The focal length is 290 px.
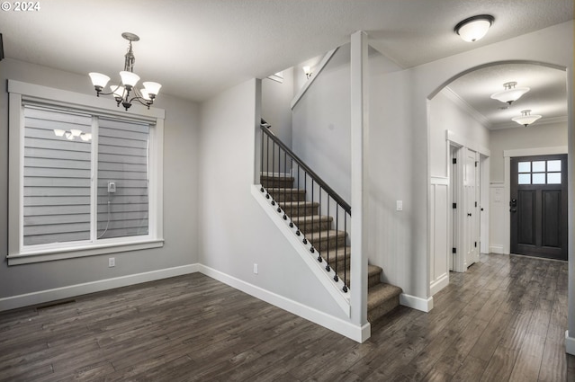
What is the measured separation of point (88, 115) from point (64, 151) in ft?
1.84

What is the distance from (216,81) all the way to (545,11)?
131 inches

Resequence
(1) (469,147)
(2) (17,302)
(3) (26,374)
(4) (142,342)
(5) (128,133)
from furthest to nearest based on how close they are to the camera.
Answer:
1. (1) (469,147)
2. (5) (128,133)
3. (2) (17,302)
4. (4) (142,342)
5. (3) (26,374)

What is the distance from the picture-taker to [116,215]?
162 inches

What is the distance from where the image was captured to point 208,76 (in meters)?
3.68

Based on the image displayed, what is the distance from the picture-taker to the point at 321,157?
13.8ft

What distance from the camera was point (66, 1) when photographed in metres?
2.20

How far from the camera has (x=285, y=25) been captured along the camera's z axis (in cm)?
249

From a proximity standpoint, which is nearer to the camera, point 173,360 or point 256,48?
point 173,360

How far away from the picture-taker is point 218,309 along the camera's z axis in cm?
328

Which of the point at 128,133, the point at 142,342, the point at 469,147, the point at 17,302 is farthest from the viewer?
the point at 469,147

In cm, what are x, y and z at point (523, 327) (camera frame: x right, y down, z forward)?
(234, 136, 290)

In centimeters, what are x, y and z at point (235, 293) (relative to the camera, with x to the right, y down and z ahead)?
(-68, 134, 379)

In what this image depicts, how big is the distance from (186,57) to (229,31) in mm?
796

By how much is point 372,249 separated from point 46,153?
4210 millimetres

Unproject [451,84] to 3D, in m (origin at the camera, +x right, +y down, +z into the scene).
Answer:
(2.26, -1.47, 4.01)

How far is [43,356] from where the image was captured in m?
2.33

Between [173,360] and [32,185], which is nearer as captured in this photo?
[173,360]

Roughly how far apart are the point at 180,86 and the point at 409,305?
4.06 metres

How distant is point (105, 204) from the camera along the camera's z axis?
4.02m

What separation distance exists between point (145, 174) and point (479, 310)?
475 centimetres

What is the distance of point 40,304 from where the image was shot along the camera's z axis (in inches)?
132

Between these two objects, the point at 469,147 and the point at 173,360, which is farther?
the point at 469,147
